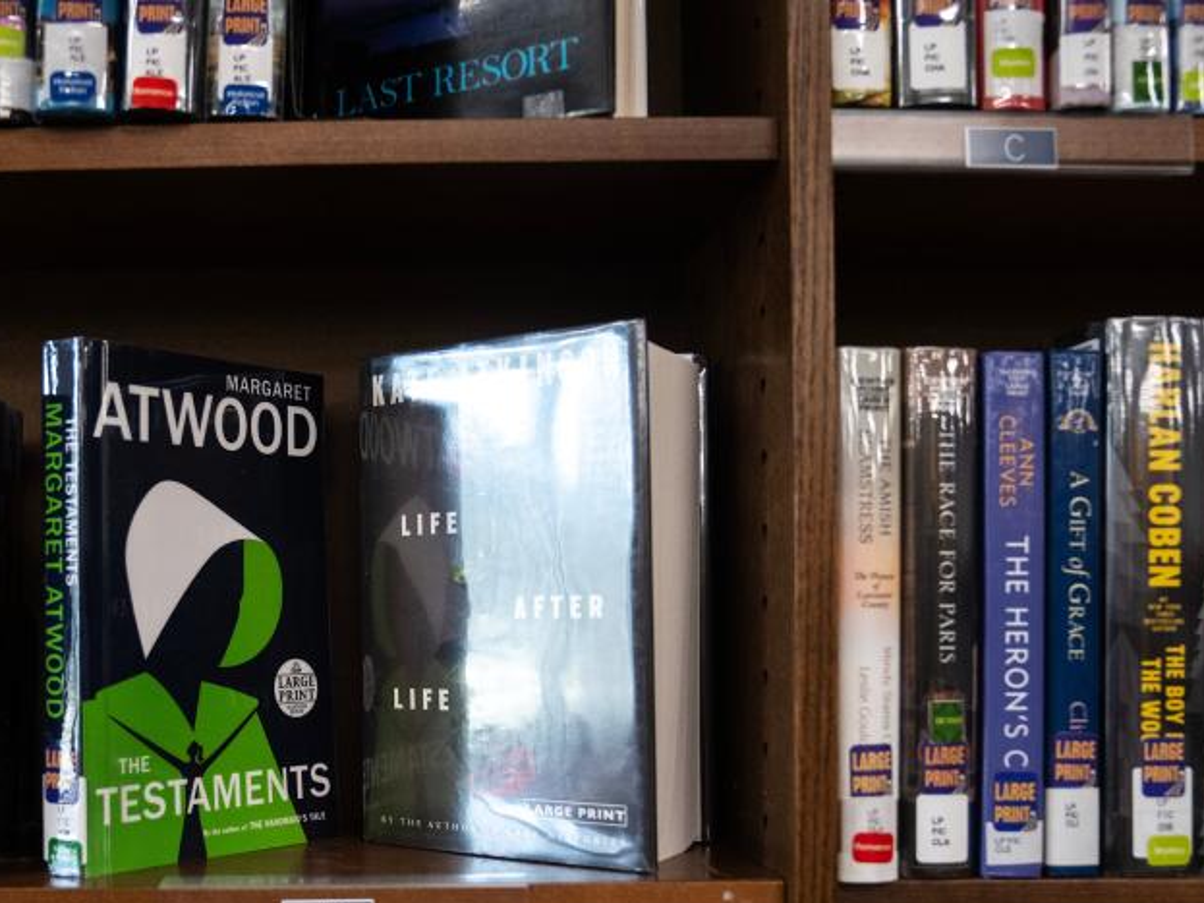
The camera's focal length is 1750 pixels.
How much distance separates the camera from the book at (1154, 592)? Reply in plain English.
Depth: 746 mm.
